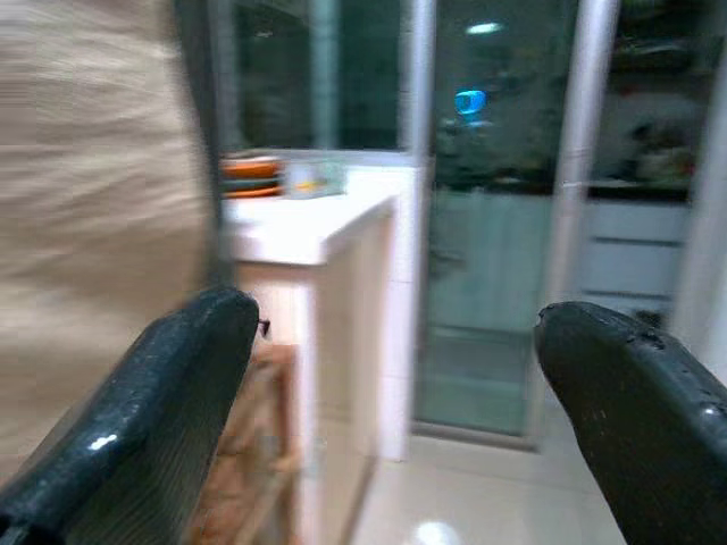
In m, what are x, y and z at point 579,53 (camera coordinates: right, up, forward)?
(0.486, 0.479, 1.032)

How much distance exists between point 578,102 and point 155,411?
1.193 meters

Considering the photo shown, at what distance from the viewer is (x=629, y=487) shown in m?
0.074

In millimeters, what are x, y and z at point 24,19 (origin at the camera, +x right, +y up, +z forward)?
(-184, 134, 251)

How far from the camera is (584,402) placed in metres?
0.086

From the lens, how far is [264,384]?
59.2cm

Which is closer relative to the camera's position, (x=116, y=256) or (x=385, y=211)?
(x=116, y=256)

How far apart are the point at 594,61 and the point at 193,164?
99.5 centimetres

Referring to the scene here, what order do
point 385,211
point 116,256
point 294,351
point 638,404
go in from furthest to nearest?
point 385,211
point 294,351
point 116,256
point 638,404

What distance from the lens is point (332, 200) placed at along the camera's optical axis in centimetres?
92.9

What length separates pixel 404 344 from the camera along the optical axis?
119.0 centimetres

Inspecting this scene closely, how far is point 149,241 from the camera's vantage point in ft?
1.150

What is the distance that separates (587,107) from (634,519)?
3.816 feet

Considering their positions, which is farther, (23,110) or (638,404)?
(23,110)

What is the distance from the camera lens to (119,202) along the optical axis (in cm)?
31.9

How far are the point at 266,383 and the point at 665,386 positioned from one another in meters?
0.573

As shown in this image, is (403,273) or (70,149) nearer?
(70,149)

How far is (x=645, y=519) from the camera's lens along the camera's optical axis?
71 mm

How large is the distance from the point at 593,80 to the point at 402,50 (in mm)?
451

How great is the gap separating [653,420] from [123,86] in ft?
1.152

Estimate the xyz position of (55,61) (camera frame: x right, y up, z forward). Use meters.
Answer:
(-0.179, 0.119, 0.268)

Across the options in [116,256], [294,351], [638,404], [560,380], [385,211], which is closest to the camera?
[638,404]

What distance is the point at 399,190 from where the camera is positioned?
1.092m
